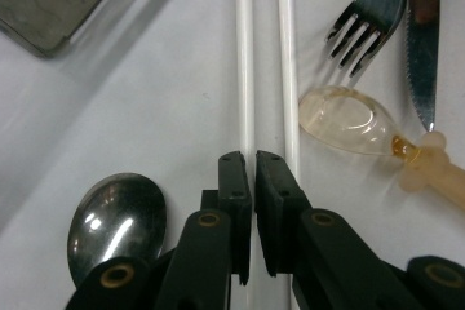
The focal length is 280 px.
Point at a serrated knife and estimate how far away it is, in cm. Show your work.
Location: (424, 25)
Edges: (408, 64), (437, 66)
Size in the image = sqrt((437 - 408)^2 + (66 - 64)^2) = 29 px
Actual size: about 1.3 cm
Distance = focal length * actual size / size in the image = 280 * 1.3 / 29 = 12.6 cm
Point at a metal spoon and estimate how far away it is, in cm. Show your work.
Location: (118, 224)
Edges: (69, 239), (164, 207)
Size in the image = sqrt((164 - 69)^2 + (239 - 207)^2) = 100 px
Actual size: about 3.7 cm
Distance = focal length * actual size / size in the image = 280 * 3.7 / 100 = 10.4 cm
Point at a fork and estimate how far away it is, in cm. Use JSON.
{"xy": [377, 14], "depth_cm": 12.9}
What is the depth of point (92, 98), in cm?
12.4
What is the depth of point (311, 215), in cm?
6.9
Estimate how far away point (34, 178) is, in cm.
11.9
